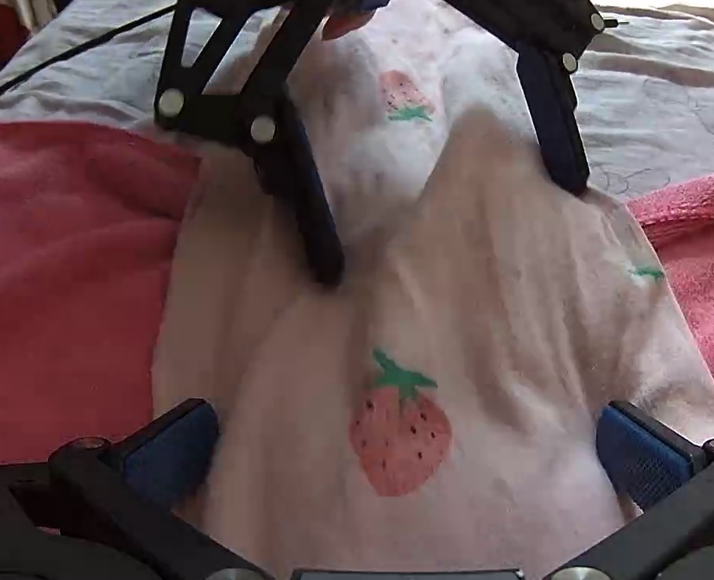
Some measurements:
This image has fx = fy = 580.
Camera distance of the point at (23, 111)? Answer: The distance between the lens and the point at (23, 111) is 25.2 cm.
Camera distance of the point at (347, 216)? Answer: The distance between the lens and the point at (347, 216) is 19.0 cm.
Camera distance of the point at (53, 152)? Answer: The distance between the lens and the point at (53, 152) is 21.0 cm.
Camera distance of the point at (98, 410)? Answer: The distance between the lens and the point at (98, 410) is 15.1 cm.
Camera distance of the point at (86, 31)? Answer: The distance between the lens and the point at (86, 31) is 31.6 cm.
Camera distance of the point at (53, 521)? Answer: The distance between the lens and the point at (53, 521) is 8.0 cm.
